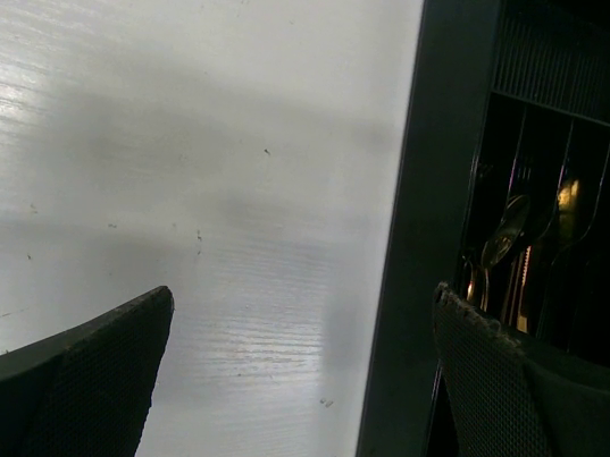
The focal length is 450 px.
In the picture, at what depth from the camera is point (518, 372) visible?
3.16 inches

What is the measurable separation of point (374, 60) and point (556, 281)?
0.671 feet

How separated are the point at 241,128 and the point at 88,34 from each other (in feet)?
0.217

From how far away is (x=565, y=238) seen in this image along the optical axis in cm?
28.3

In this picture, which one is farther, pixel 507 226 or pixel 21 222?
pixel 507 226

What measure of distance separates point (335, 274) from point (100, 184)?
120 mm

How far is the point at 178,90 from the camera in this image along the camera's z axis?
0.601ft

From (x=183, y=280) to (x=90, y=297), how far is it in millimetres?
37

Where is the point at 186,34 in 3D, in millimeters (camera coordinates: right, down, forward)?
(-47, -77, 181)

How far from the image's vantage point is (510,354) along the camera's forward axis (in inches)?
3.42

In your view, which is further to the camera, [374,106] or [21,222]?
[374,106]

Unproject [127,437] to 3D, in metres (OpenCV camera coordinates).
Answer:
(-0.045, 0.054, 0.113)

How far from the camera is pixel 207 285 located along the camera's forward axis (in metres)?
0.203

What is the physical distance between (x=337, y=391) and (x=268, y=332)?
61mm

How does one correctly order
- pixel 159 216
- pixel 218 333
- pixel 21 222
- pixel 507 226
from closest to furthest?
pixel 21 222 < pixel 159 216 < pixel 218 333 < pixel 507 226

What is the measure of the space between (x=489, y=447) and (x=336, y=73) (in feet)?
0.568

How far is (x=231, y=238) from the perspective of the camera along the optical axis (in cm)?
20.4

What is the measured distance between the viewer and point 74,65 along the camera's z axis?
165 millimetres

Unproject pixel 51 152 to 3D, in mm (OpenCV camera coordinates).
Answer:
(-93, -28, 166)

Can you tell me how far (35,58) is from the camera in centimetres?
16.0

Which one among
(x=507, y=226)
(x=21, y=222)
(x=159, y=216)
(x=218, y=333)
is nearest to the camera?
(x=21, y=222)

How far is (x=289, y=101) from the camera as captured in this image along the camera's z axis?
0.206m

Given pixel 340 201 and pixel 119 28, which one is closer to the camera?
pixel 119 28
